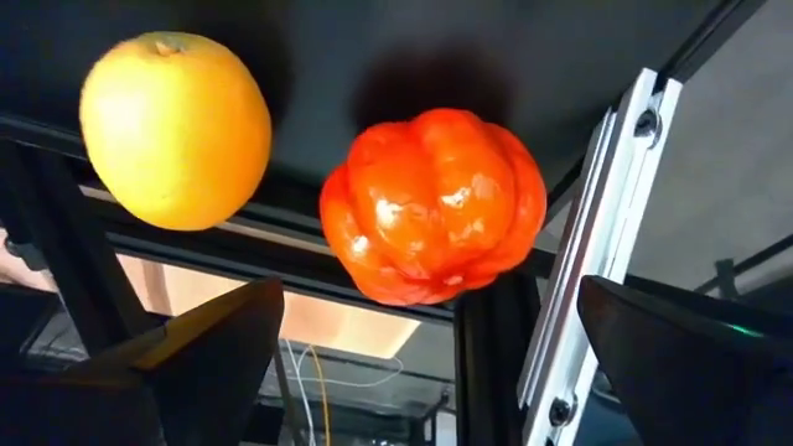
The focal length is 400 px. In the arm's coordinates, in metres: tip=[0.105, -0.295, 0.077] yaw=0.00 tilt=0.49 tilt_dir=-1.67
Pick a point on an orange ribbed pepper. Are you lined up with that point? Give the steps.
Orange ribbed pepper: at (434, 205)
Going straight down, the gripper lands at: (435, 226)
Offset right in the picture ≈ 0.000 m
Offset up in the picture ≈ 0.004 m
Picture right, in the arm's axes = (cos(yaw), sin(yaw)) = (cos(0.00), sin(0.00)) = (1.000, 0.000)
Picture up, in the arm's axes = (-sin(yaw), cos(yaw)) = (0.000, 1.000)
Move = offset right × picture right + offset up × picture up = 0.000 × (1.000, 0.000) + 0.004 × (0.000, 1.000) = (0.000, 0.004) m
Goal = tip + move = (0.105, -0.295) + (0.000, 0.004) = (0.105, -0.291) m
Length of the move = √(0.000² + 0.004²) = 0.004 m
Lined up (within 0.02 m)? 0.004 < 0.02, so yes
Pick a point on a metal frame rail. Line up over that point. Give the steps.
Metal frame rail: at (595, 249)
Going straight down, the gripper lands at: (435, 226)
Offset right in the picture ≈ 0.059 m
Offset up in the picture ≈ -0.019 m
Picture right, in the arm's axes = (cos(yaw), sin(yaw)) = (cos(0.00), sin(0.00)) = (1.000, 0.000)
Picture up, in the arm's axes = (-sin(yaw), cos(yaw)) = (0.000, 1.000)
Move = offset right × picture right + offset up × picture up = 0.059 × (1.000, 0.000) + (-0.019) × (0.000, 1.000) = (0.059, -0.019) m
Goal = tip + move = (0.105, -0.295) + (0.059, -0.019) = (0.164, -0.314) m
Length of the move = √(0.059² + (-0.019)²) = 0.062 m
Lined up already (within 0.02 m)? 0.062 ≥ 0.02, so no
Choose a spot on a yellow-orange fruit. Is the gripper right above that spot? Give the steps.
Yellow-orange fruit: at (177, 129)
Going straight down, the gripper lands at: (435, 226)
Offset right in the picture ≈ -0.080 m
Offset up in the picture ≈ 0.024 m
Picture right, in the arm's axes = (cos(yaw), sin(yaw)) = (cos(0.00), sin(0.00)) = (1.000, 0.000)
Picture up, in the arm's axes = (-sin(yaw), cos(yaw)) = (0.000, 1.000)
Move = offset right × picture right + offset up × picture up = -0.080 × (1.000, 0.000) + 0.024 × (0.000, 1.000) = (-0.080, 0.024) m
Goal = tip + move = (0.105, -0.295) + (-0.080, 0.024) = (0.025, -0.271) m
Length of the move = √((-0.080)² + 0.024²) = 0.084 m
Lined up (within 0.02 m)? 0.084 ≥ 0.02, so no
